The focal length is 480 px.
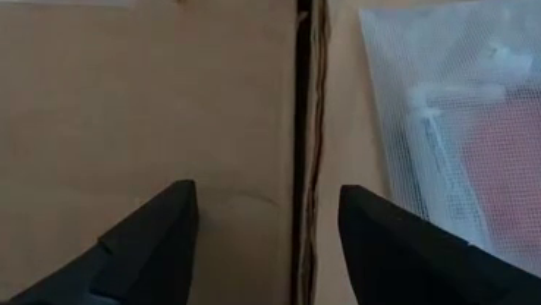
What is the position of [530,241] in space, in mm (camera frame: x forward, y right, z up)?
(404, 206, -70)

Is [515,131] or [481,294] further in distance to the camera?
[515,131]

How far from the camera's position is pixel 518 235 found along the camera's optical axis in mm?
406

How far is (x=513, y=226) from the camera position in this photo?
407 millimetres

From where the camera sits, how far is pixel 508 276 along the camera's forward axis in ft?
0.230

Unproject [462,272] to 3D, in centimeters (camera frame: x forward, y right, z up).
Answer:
(7.0, 2.7, -1.7)

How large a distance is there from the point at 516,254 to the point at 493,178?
0.063 metres

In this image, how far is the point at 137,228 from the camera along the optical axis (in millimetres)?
81

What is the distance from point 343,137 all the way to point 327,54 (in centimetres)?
8.4

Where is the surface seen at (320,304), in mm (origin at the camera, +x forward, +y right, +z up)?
(390, 38, -120)

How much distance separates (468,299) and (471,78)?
1.379 ft

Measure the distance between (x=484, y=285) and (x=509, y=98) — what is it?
419 millimetres

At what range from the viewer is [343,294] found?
39.3 centimetres

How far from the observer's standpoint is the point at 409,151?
1.409ft

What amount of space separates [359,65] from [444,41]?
3.28 inches

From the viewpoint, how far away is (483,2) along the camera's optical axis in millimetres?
475

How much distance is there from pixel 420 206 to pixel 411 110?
0.085 m

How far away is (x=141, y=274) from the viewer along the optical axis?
6.5 centimetres

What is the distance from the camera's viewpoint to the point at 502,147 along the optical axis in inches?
16.77
